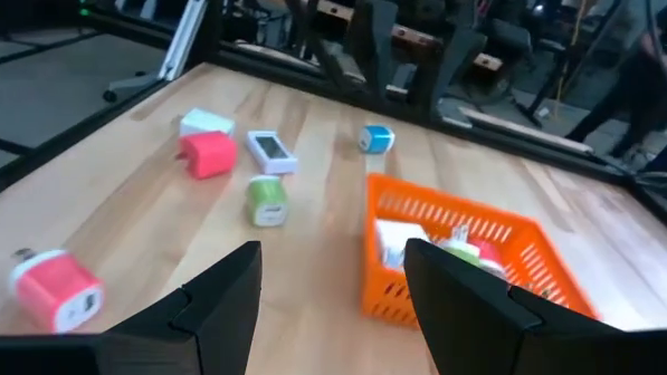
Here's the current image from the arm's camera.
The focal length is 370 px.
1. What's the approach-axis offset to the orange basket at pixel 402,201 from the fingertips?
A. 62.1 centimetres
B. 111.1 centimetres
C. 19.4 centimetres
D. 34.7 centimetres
C. 19.4 centimetres
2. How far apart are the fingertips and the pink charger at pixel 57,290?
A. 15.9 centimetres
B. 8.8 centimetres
A. 15.9 centimetres
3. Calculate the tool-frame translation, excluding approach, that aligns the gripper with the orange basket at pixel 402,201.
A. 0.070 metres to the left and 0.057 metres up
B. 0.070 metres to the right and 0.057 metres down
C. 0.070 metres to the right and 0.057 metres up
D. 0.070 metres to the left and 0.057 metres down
B. 0.070 metres to the right and 0.057 metres down
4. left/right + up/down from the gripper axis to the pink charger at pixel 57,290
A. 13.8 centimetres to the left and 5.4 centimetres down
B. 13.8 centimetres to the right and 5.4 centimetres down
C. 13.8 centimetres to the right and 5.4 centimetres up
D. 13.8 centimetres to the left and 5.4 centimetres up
A. 13.8 centimetres to the left and 5.4 centimetres down
